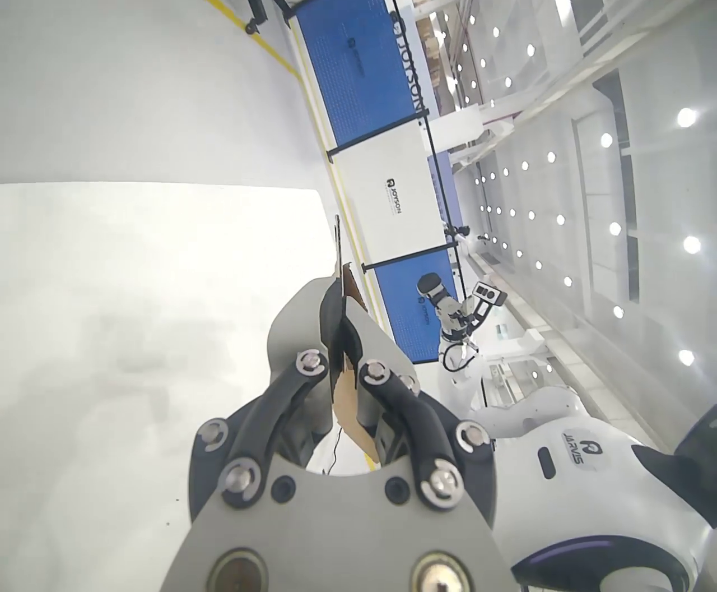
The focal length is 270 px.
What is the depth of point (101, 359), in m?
0.242
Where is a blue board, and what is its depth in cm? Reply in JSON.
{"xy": [349, 37], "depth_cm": 267.1}
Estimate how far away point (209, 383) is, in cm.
35.6
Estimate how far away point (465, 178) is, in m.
7.246
